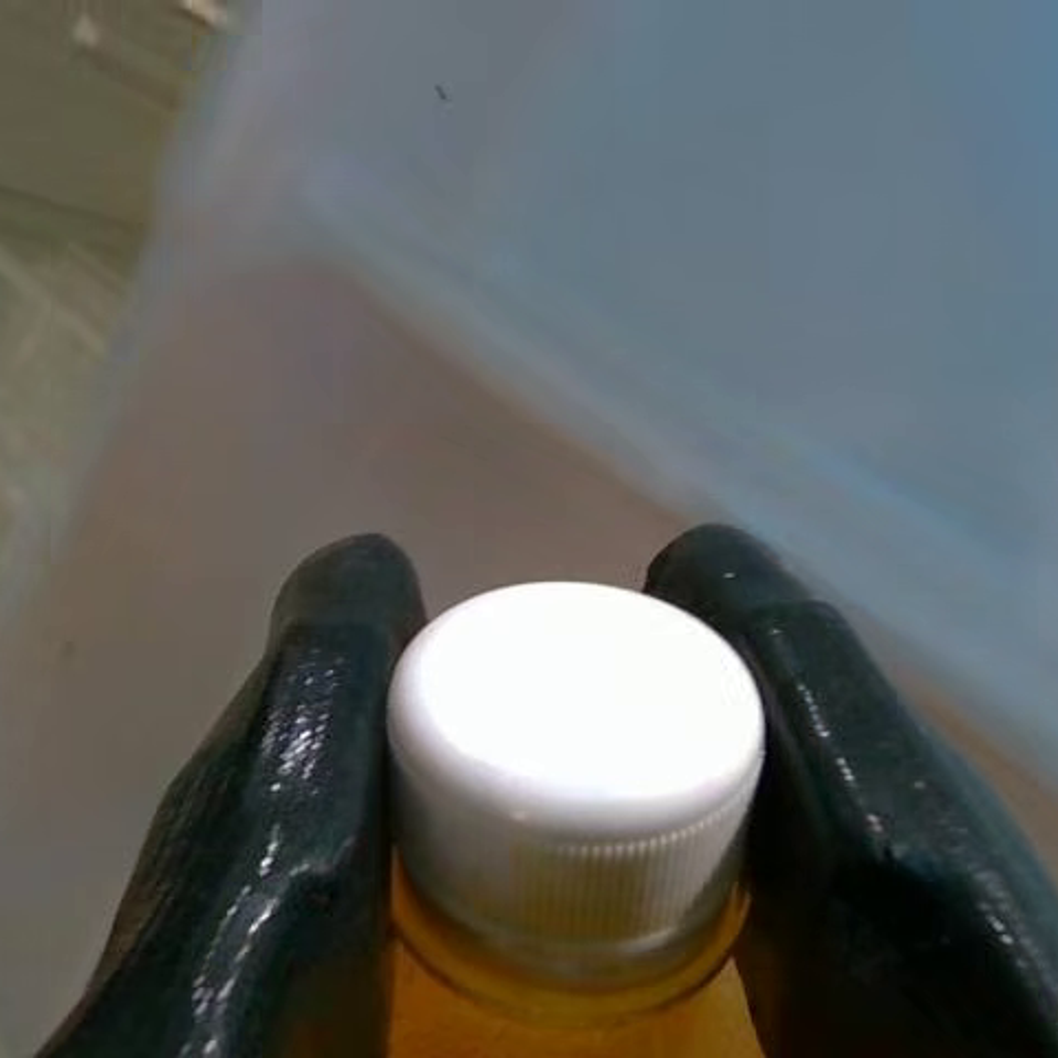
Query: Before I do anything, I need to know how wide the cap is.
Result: ~1 in
